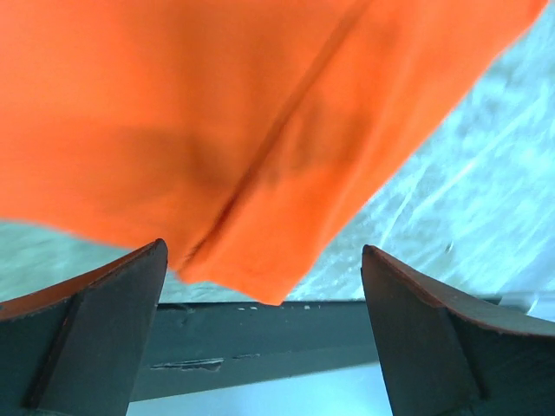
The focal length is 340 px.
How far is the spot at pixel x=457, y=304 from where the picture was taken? ~8.2 centimetres.
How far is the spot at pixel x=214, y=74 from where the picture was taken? ~15.6 centimetres.
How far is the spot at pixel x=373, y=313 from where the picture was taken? ~13.1 centimetres.
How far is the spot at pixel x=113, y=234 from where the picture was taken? ~19.1 centimetres.
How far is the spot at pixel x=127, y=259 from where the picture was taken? ~11.9 centimetres.
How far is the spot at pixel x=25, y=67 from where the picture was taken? ~13.1 centimetres.
